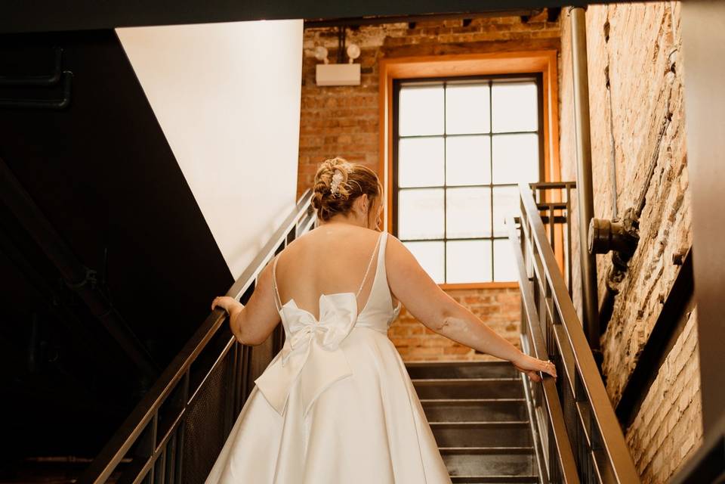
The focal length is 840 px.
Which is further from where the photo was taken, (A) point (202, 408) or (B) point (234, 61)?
(B) point (234, 61)

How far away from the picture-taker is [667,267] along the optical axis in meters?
3.28

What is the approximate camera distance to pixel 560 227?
807cm

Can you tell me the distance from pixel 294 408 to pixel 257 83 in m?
2.73

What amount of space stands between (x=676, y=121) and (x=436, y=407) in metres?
2.48

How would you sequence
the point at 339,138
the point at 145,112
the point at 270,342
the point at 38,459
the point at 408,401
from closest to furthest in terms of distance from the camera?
the point at 408,401 < the point at 145,112 < the point at 270,342 < the point at 38,459 < the point at 339,138

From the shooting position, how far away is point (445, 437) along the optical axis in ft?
15.5

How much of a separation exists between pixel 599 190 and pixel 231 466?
3559 millimetres

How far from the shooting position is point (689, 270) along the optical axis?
113 inches

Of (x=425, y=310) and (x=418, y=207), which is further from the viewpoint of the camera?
(x=418, y=207)

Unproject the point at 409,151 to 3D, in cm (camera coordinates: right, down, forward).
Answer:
(50, -96, 893)

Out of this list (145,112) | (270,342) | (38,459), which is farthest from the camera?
(38,459)

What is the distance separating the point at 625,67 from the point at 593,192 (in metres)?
1.28

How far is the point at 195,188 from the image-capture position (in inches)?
142

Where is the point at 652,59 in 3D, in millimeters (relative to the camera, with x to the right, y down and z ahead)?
(1251, -786, 3605)

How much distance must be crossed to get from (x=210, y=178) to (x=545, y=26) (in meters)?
5.77

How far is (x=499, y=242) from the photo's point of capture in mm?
8508

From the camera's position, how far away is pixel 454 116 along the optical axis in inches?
351

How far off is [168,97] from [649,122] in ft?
6.76

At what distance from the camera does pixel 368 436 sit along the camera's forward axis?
248cm

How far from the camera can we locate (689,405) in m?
2.89

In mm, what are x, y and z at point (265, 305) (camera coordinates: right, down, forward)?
(-336, 221, 2900)

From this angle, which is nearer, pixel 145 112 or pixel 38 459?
pixel 145 112
